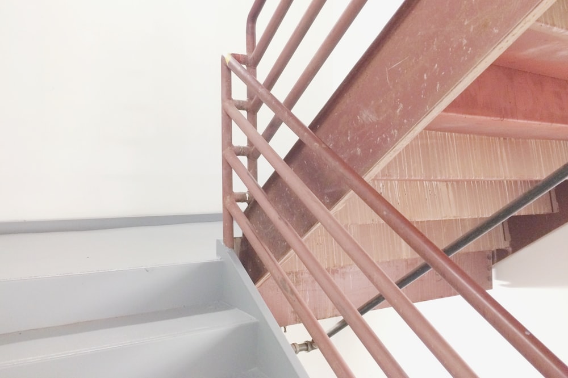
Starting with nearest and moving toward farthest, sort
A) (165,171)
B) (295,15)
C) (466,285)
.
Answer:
1. (466,285)
2. (165,171)
3. (295,15)

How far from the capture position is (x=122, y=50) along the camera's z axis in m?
2.14

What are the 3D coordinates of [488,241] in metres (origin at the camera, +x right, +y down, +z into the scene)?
(1.14, 0.29, 1.92)

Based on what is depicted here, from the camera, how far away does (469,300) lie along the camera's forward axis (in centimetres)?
56

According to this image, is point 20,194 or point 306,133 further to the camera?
point 20,194

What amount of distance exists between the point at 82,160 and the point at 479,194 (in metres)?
2.17

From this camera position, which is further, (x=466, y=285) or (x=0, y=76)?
(x=0, y=76)

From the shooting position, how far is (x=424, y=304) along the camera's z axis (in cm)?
231

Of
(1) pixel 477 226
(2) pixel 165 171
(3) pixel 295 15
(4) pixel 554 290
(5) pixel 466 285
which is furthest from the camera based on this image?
(3) pixel 295 15

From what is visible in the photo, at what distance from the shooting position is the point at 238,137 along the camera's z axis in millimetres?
2418

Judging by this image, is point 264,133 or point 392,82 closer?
point 392,82

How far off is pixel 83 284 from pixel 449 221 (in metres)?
1.66

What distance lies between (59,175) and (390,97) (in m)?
1.97

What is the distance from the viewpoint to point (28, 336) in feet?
3.11

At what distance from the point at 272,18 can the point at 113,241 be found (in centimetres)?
129

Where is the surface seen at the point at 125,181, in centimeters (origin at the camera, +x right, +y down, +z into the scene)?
(-99, -5, 215)

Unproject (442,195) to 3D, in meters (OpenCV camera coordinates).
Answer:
(0.70, 0.03, 1.53)

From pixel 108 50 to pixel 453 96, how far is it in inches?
83.2

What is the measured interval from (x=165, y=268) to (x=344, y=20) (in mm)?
920

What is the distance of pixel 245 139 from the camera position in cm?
245

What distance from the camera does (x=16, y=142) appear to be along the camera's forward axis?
6.24 ft

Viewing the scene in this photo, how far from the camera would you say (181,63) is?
90.8 inches

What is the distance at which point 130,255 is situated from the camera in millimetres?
1381
